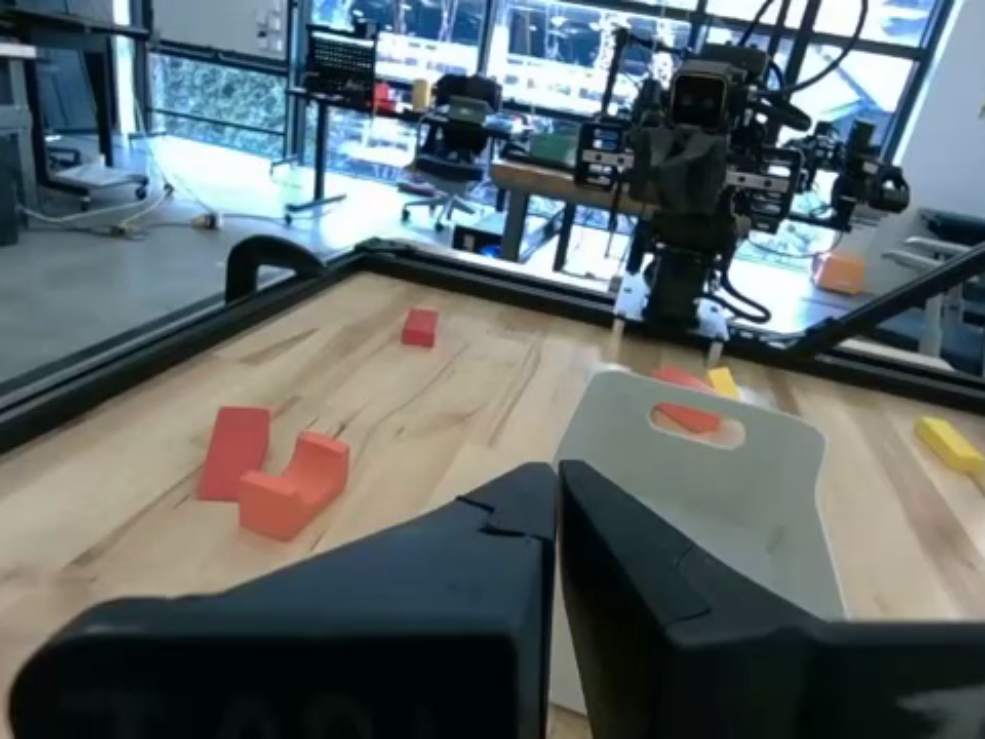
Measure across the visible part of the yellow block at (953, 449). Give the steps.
Real size: about 6.9 cm
Edges: (921, 418), (977, 473)
Apparent size = sqrt((977 - 921)^2 + (473 - 418)^2) = 78 px
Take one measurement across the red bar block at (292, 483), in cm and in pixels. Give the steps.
Real size: about 6.7 cm
Edges: (246, 527), (337, 441)
Apparent size = sqrt((337 - 246)^2 + (527 - 441)^2) = 125 px
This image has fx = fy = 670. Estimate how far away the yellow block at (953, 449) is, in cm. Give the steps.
Distance = focal length * real size / apparent size = 670 * 6.9 / 78 = 59.3 cm
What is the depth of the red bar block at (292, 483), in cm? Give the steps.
Distance = focal length * real size / apparent size = 670 * 6.7 / 125 = 35.9 cm
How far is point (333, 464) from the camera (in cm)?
37.4
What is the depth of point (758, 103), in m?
0.60
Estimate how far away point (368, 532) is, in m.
0.36
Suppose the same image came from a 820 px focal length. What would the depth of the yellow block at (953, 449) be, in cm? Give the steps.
Distance = focal length * real size / apparent size = 820 * 6.9 / 78 = 72.5 cm
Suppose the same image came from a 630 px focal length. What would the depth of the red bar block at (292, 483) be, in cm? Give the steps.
Distance = focal length * real size / apparent size = 630 * 6.7 / 125 = 33.8 cm
